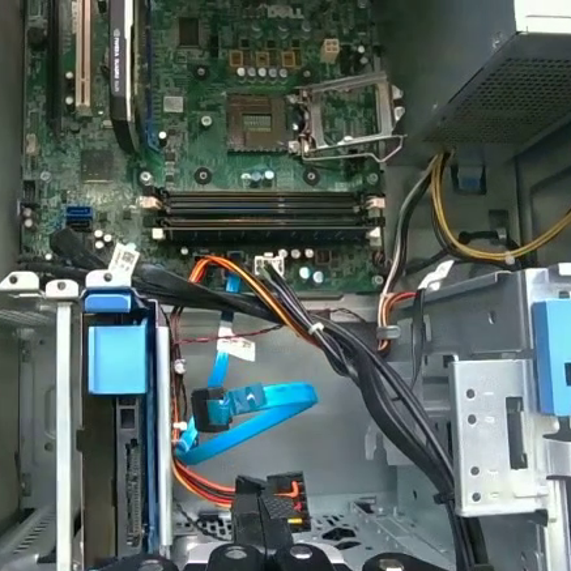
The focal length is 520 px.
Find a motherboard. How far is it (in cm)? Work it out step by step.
Pixel: (224, 127)
Opposite edges: (25, 135), (396, 148)
Span in pixels = √((396 - 25)² + (148 - 135)²) = 371 px
Actual span ≈ 24.6 cm
Distance from the camera = focal length · actual span / span in pixels = 520 · 24.6 / 371 = 34.5 cm
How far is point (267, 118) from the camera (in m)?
0.359
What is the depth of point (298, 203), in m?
0.348
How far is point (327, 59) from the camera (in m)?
0.362
